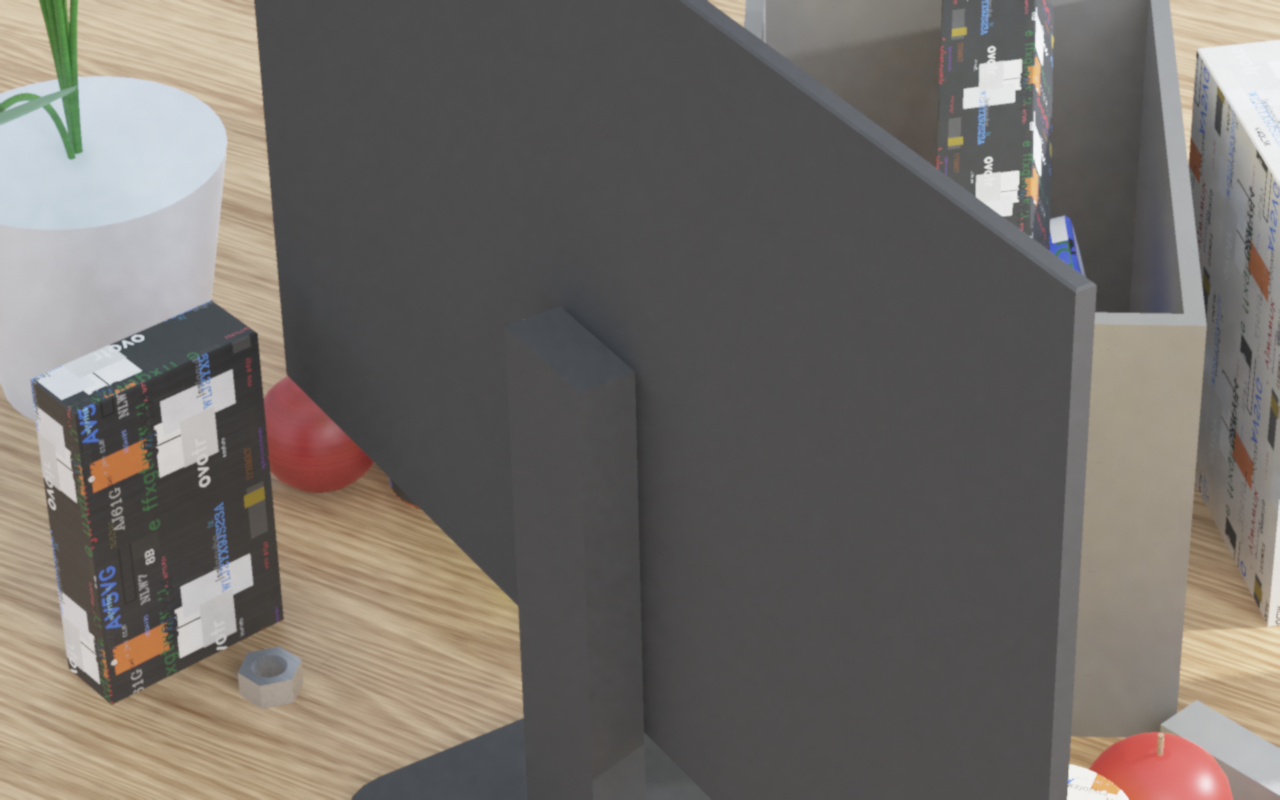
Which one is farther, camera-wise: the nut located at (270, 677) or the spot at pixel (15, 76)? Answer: spot at pixel (15, 76)
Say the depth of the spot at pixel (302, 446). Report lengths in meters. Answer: 1.84
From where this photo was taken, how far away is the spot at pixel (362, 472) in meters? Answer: 1.86
